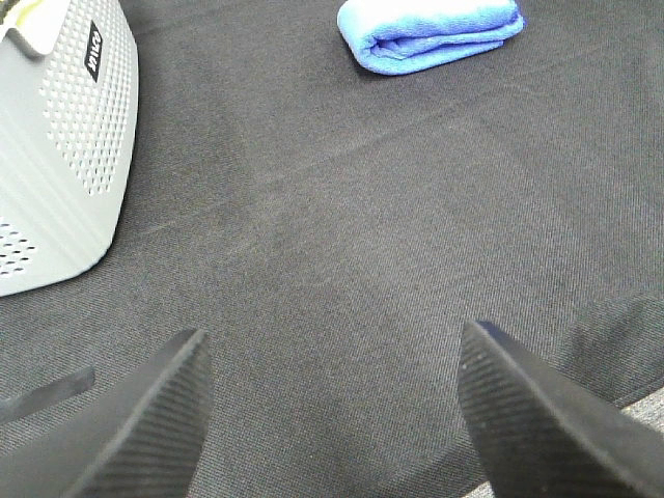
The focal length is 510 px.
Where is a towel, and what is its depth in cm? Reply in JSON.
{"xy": [395, 36], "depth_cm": 49.0}
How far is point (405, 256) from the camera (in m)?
0.404
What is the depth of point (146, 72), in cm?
56.0
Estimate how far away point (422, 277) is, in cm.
39.2
